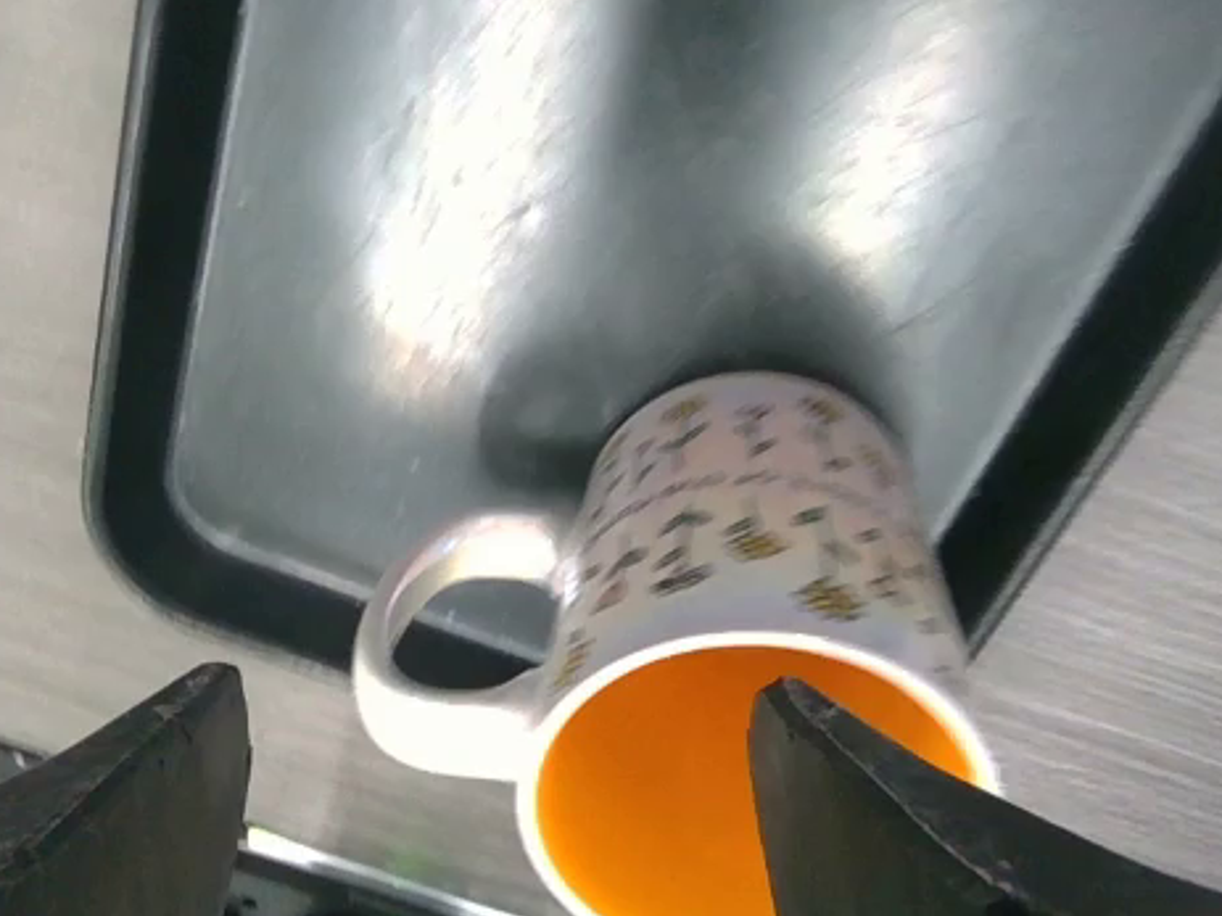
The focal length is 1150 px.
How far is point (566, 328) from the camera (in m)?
0.29
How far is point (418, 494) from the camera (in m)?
0.33
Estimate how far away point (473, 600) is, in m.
0.34
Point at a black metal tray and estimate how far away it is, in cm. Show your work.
Location: (560, 167)
Edges: (109, 285), (1220, 285)
Apparent span = 1220 - 109 = 1111 px
Real span ~ 25.4 cm
Depth = focal length * real span / apparent span = 1150 * 25.4 / 1111 = 26.3 cm
